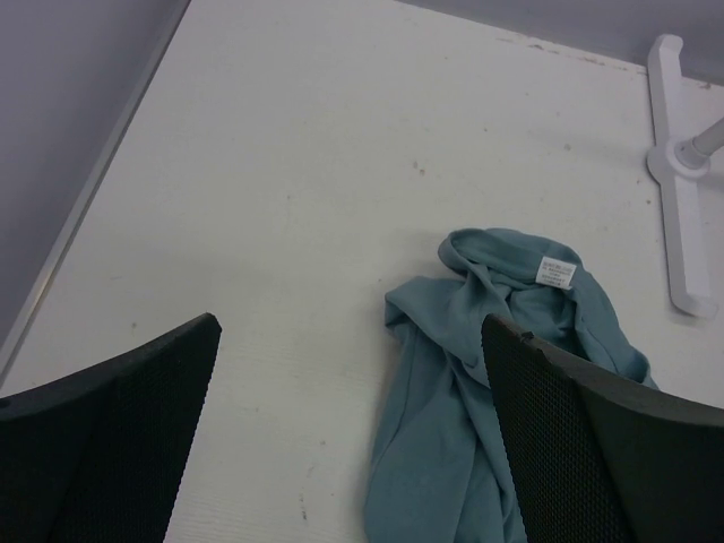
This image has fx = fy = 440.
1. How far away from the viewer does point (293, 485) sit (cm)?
35.5 cm
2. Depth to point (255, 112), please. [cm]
47.3 cm
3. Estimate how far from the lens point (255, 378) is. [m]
0.380 m
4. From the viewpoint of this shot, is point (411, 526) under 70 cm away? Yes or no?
yes
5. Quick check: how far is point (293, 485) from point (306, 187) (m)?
0.277 m
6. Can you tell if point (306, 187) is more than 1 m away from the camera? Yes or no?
no
